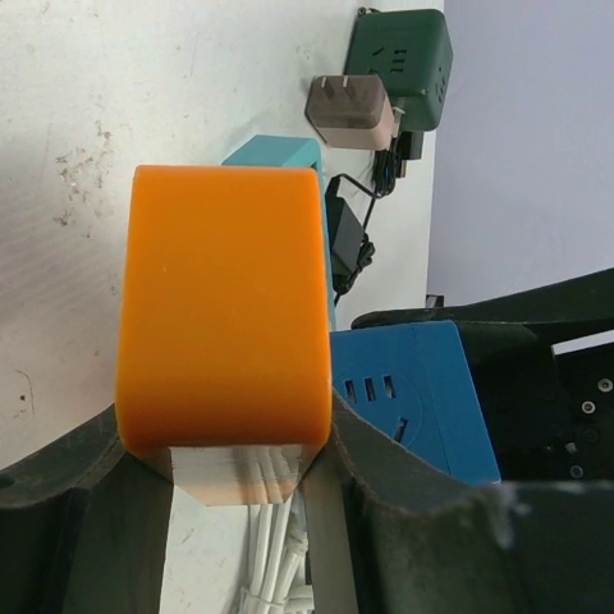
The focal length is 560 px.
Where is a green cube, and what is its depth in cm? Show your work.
Location: (402, 50)
Edge pixels: (348, 54), (448, 76)
Apparent size = sqrt((448 - 348)^2 + (76 - 54)^2) = 102 px
Actual size: about 6.6 cm
Depth = focal length * actual size / apparent size = 560 * 6.6 / 102 = 36.2 cm
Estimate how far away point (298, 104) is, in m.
0.31
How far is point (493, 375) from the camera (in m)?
0.24
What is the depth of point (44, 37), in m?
0.16
